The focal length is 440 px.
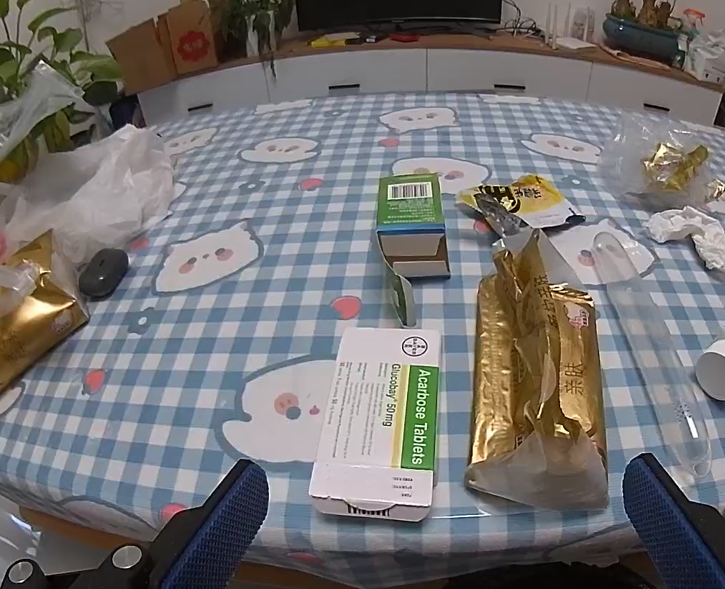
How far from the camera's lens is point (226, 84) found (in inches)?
57.88

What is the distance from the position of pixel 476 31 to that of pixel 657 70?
67.8 cm

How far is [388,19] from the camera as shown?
138.7cm

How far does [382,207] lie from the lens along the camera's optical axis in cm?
31.9

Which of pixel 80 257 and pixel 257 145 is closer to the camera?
pixel 80 257

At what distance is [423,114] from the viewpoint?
0.556 m

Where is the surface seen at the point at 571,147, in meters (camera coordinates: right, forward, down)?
(0.243, 0.472, -0.184)

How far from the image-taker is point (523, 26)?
1383 millimetres

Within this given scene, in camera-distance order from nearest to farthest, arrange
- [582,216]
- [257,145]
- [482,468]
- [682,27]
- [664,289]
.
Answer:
[482,468] → [664,289] → [582,216] → [257,145] → [682,27]

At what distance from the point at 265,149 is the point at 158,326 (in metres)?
0.286

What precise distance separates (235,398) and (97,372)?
137 mm

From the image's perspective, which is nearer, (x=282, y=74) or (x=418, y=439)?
(x=418, y=439)

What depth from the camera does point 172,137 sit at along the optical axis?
0.627 metres

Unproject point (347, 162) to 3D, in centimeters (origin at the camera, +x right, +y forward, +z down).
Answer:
(-2.0, 47.5, -14.6)

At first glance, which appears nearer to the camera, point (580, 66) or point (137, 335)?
point (137, 335)

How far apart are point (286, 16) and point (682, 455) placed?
169.5 cm

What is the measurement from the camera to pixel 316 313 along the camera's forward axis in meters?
0.319

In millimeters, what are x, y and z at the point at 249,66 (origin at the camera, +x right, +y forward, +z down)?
(-433, 1415, -819)

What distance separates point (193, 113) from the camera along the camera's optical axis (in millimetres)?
1569

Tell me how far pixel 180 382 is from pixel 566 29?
1.757m

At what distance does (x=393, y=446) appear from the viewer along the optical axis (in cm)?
21.4

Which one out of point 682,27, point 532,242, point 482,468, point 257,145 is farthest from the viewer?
point 682,27

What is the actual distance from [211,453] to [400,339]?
0.136 metres
